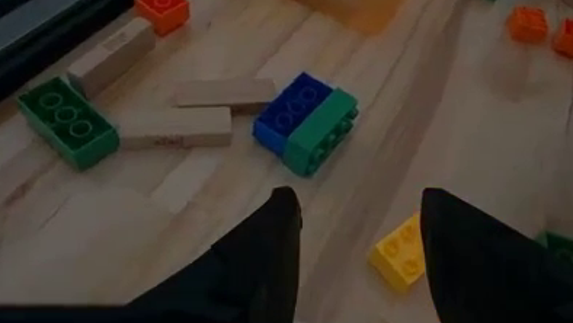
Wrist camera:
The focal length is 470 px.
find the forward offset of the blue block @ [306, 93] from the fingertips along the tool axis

24.7 cm

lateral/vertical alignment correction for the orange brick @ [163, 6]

14.2 cm to the left; 2.2 cm up

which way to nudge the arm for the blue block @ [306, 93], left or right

left

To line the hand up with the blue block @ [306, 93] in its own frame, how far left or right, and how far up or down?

2.4 cm to the left; 3.7 cm down

